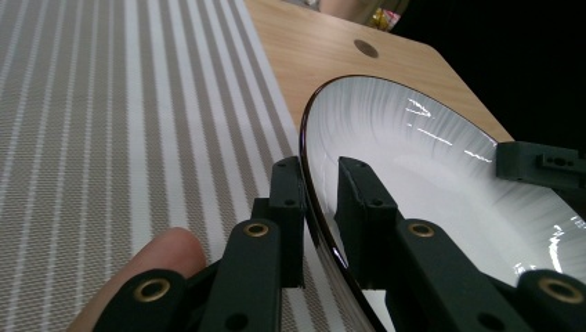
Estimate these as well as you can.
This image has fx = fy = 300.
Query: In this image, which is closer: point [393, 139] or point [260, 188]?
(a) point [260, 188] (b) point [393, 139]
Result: b
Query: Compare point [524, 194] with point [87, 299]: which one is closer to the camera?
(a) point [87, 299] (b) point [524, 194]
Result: a
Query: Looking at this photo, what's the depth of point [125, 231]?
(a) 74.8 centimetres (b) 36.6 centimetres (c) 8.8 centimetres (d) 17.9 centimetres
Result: d
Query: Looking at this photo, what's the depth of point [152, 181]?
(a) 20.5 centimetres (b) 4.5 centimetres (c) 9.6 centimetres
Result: a
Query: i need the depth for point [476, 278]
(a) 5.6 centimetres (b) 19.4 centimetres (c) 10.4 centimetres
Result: a
